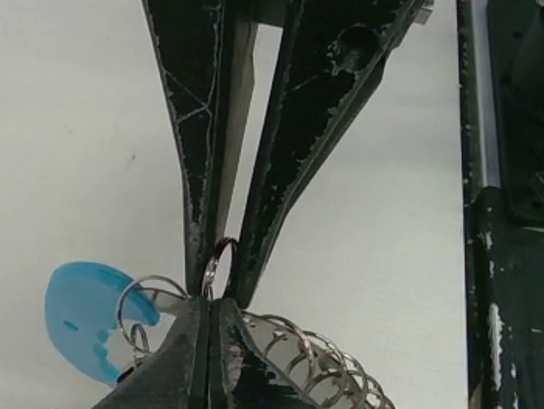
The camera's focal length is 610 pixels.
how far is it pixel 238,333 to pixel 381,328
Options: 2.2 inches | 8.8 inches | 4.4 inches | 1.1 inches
8.8 inches
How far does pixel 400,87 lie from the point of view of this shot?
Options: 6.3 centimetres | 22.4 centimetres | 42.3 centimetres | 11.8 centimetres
42.3 centimetres
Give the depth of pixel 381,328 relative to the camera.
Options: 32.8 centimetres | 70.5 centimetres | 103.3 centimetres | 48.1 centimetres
32.8 centimetres
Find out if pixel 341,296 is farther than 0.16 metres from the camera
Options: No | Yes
Yes
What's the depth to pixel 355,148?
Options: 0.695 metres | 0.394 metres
0.394 metres
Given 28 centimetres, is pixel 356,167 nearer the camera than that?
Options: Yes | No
No
